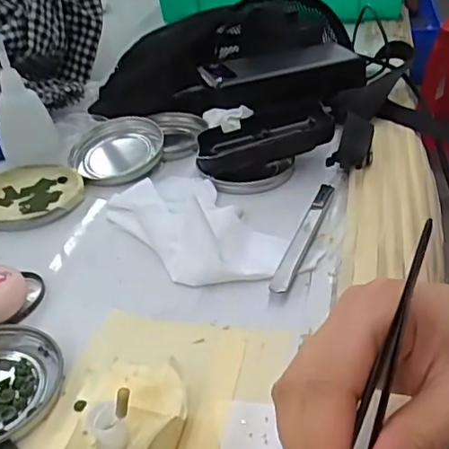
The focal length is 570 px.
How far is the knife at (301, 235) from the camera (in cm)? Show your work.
Edge pixels: (331, 185), (276, 293)
Physical size parallel to the image plane ≈ 8.2 cm
Size in pixels = sqrt((331 - 276)^2 + (293 - 185)^2) = 121 px
Depth = focal length * physical size / size in pixels = 570 * 8.2 / 121 = 38.6 cm
